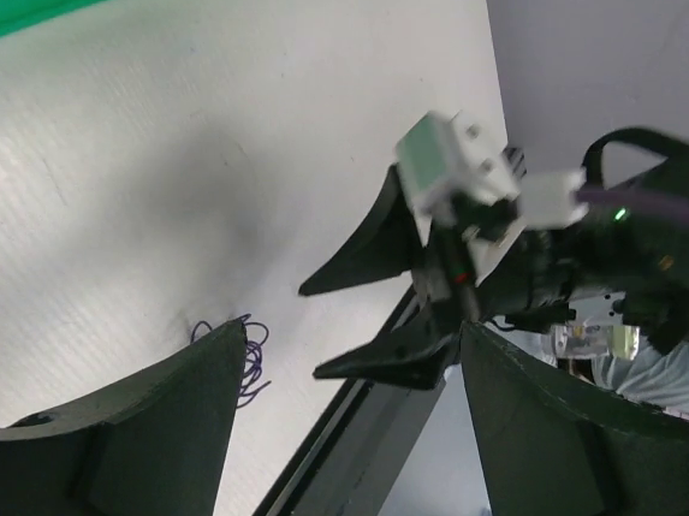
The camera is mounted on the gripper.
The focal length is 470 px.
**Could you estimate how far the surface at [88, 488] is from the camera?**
The surface at [88, 488] lies at roughly 6.2 centimetres from the camera.

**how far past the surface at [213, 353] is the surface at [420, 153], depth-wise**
Taking the surface at [213, 353] as the reference, the surface at [420, 153] is farther away by 9.1 centimetres.

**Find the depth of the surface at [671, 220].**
The depth at the surface at [671, 220] is 19.2 centimetres.

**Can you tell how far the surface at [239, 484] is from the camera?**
The surface at [239, 484] has a depth from the camera of 34.6 centimetres.

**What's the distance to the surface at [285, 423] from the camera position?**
In camera coordinates, the surface at [285, 423] has a depth of 38.1 centimetres.

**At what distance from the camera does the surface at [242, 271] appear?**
The z-distance from the camera to the surface at [242, 271] is 33.5 centimetres.

